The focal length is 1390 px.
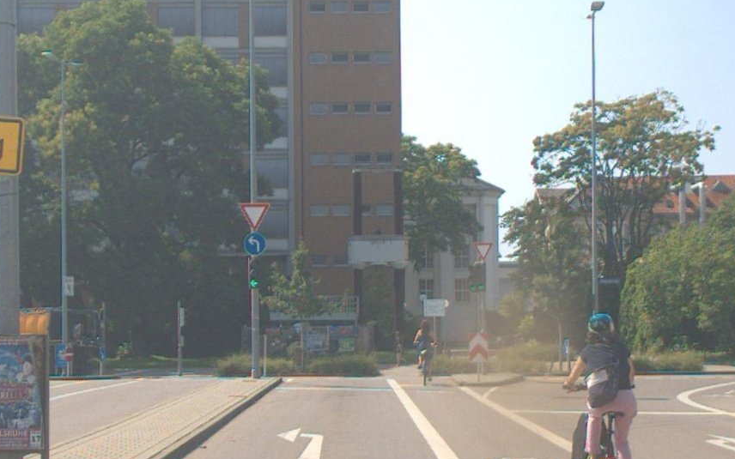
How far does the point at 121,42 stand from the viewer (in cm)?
7777

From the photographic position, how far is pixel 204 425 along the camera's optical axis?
19.2m

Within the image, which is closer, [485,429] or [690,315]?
[485,429]

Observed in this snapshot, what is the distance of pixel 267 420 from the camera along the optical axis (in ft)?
72.0

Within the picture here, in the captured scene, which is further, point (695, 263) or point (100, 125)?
point (100, 125)

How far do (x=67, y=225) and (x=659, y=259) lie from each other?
31.3m

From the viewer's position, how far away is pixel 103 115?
7515cm

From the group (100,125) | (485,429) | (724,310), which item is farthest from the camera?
(100,125)

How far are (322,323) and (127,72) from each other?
16828 millimetres

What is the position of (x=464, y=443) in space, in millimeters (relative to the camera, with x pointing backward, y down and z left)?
(-18465, 2731, -1306)

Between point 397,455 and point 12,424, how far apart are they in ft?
21.5

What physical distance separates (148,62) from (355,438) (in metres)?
59.4

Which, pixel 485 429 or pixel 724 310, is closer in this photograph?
pixel 485 429

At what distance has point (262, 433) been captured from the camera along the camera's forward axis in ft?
63.6

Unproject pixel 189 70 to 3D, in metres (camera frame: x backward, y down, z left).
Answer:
(-80.02, -8.62, 10.21)

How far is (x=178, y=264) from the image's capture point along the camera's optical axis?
76634mm

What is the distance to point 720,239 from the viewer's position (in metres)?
68.1

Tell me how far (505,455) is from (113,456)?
4905 millimetres

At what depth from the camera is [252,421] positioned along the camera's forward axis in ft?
70.8

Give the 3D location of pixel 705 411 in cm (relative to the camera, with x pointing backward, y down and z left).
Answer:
(-2615, 329, -639)

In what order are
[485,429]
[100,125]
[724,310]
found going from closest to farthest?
[485,429], [724,310], [100,125]

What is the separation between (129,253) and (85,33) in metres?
11.8

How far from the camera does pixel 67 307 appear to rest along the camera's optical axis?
61753mm
